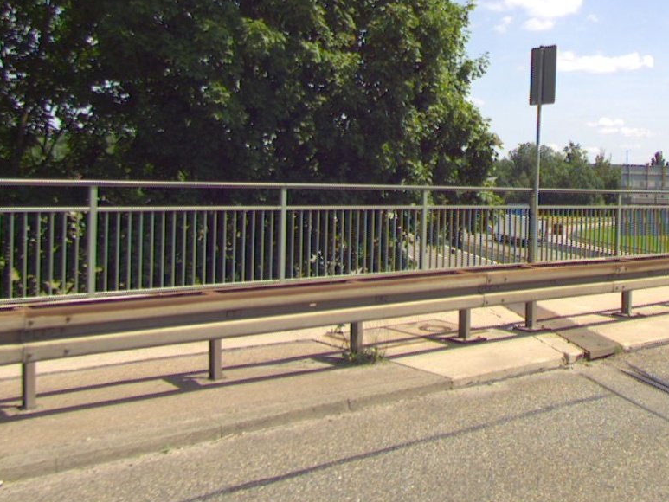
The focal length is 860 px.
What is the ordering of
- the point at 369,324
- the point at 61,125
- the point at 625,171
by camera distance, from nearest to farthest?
the point at 369,324 → the point at 61,125 → the point at 625,171

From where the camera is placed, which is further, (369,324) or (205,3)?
(205,3)

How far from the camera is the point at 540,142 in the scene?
13.5 metres

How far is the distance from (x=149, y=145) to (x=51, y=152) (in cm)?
763

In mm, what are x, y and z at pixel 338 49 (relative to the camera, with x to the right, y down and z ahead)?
(81, -2902, 12710)

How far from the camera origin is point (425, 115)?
1460 centimetres

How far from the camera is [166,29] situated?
39.6ft

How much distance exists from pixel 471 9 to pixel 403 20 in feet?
7.64

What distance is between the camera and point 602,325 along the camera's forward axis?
8621 millimetres

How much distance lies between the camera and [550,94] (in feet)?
43.8

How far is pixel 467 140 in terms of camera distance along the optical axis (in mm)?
15177

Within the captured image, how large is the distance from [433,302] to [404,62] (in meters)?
7.11

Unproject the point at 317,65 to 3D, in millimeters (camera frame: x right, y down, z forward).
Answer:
(-252, -2754, 13117)

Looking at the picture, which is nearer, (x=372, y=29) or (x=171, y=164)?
(x=372, y=29)

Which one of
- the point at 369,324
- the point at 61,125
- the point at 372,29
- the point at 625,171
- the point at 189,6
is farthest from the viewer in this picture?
the point at 625,171

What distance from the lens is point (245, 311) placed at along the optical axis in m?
6.10

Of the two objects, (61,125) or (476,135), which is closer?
(476,135)

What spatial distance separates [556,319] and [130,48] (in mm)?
7293

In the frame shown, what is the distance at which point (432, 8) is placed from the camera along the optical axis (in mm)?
13080

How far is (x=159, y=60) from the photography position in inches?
557

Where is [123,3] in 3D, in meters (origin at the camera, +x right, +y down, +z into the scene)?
(-3.10, -3.53, 12.62)

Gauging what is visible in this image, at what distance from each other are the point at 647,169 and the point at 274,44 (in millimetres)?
45354

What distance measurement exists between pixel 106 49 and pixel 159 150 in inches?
75.4
